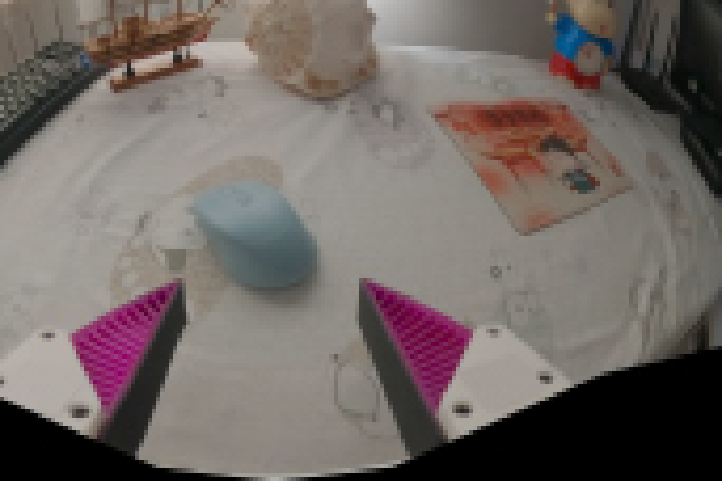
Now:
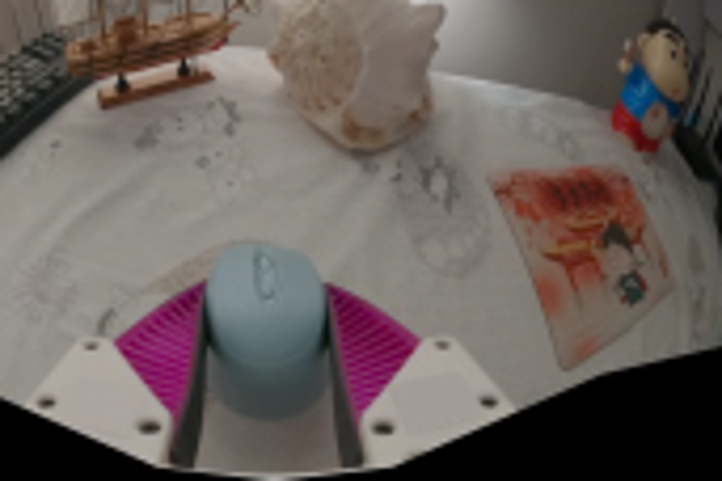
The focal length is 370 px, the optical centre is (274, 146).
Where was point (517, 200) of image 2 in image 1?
[454, 120]
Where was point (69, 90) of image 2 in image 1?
[85, 80]
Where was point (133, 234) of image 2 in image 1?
[157, 163]
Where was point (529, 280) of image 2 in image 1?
[472, 171]
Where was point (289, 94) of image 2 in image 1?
[263, 67]
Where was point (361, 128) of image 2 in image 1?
[320, 81]
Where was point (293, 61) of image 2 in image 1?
[263, 39]
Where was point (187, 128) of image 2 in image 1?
[187, 96]
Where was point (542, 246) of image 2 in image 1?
[481, 150]
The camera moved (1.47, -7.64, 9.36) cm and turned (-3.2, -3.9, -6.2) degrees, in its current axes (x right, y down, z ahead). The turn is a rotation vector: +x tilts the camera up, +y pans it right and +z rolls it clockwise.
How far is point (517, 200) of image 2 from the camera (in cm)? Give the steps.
In image 1: (454, 120)
Lens distortion: too large to triangulate
Depth by eye ≈ 28.6 cm
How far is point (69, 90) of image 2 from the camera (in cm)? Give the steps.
In image 1: (85, 80)
Lens distortion: too large to triangulate
Depth by eye ≈ 36.0 cm
